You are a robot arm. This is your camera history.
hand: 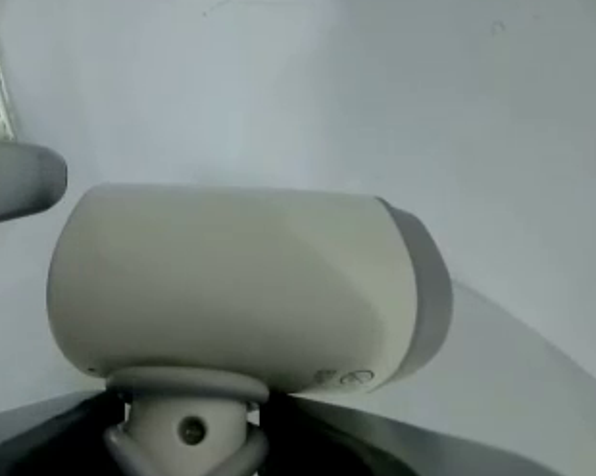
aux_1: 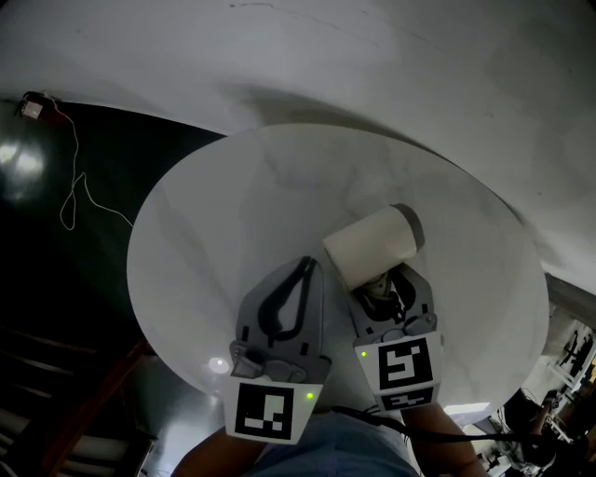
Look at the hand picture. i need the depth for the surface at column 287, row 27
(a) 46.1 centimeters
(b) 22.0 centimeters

b

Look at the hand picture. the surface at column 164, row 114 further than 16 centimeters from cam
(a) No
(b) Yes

b

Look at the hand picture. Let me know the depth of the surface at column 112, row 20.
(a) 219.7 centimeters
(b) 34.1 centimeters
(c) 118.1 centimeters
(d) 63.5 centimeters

b

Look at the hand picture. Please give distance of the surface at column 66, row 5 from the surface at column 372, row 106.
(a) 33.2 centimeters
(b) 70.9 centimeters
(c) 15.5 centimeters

b

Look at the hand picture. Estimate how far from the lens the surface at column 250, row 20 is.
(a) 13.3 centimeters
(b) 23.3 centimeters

b

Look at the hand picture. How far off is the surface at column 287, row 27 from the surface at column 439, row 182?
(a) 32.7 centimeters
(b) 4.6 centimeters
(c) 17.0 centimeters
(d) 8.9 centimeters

c

